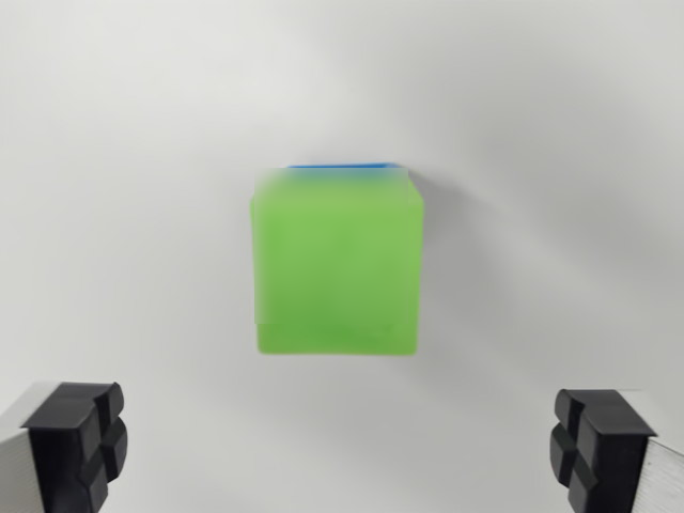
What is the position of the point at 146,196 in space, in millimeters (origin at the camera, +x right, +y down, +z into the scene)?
(-103, -31, 274)

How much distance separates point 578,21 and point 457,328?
0.526ft

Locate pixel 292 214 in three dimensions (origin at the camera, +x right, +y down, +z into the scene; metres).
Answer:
(-0.018, -0.014, 0.169)

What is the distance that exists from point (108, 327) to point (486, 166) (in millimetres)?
217

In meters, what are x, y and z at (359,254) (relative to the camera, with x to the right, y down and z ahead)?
(0.003, -0.001, 0.173)

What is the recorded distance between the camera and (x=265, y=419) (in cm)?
31.1

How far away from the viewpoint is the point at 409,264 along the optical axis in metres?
0.174

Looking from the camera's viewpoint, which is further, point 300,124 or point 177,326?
point 177,326

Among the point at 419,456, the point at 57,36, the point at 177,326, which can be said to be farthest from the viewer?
the point at 419,456

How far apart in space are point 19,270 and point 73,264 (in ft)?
0.094

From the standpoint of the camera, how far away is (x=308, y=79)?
0.257 meters

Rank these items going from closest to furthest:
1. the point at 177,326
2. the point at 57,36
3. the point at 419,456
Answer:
the point at 57,36 < the point at 177,326 < the point at 419,456

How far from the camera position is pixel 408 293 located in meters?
0.176

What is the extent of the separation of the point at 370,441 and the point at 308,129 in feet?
0.590

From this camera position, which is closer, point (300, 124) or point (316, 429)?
point (300, 124)

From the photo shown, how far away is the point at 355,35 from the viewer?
0.826 ft

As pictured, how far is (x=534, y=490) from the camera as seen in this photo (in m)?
0.325

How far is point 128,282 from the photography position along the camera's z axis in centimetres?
28.7

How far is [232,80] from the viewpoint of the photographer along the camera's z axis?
25.8cm

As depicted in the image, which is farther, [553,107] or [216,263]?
[216,263]

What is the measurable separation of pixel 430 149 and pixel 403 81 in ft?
0.113

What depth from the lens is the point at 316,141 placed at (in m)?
0.266

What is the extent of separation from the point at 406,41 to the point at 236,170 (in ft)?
0.335
